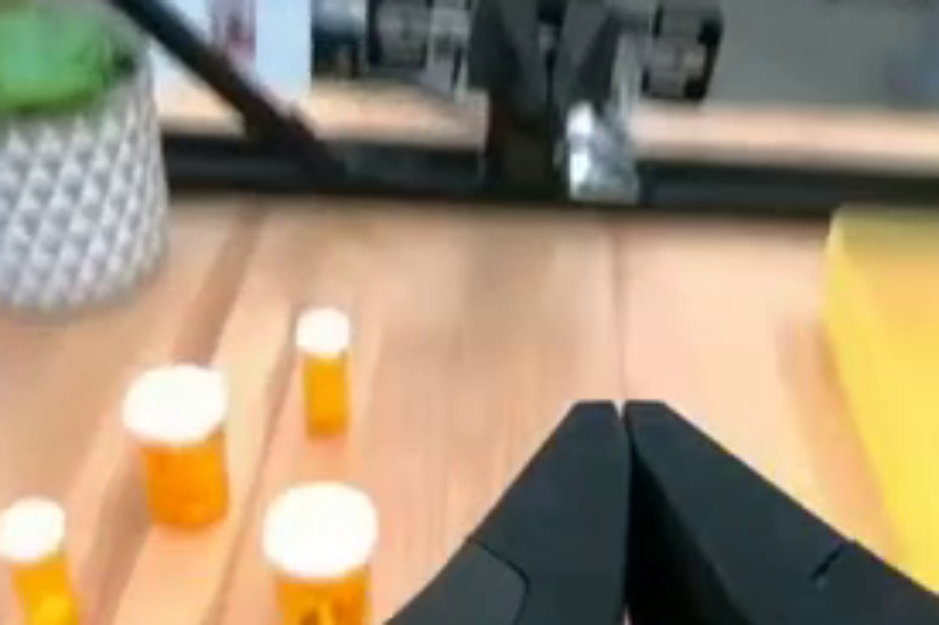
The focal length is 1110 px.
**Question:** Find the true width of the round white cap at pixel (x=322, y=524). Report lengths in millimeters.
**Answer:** About 45 millimeters.

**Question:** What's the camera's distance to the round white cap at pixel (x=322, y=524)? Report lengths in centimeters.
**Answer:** Its depth is about 44.5 centimeters.

